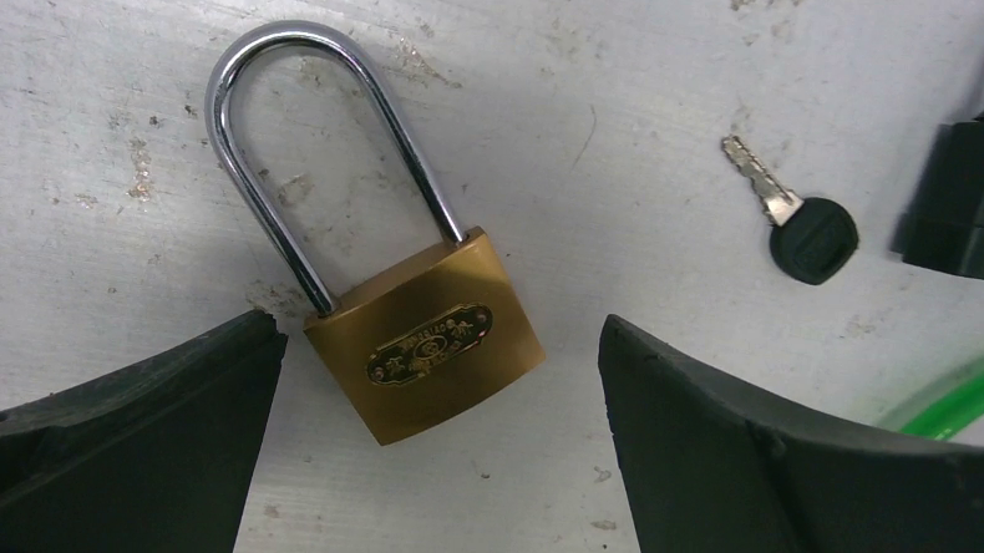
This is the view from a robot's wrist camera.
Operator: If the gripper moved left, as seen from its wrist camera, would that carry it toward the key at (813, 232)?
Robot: No.
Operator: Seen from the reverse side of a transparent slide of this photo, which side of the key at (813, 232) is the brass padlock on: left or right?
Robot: Right.
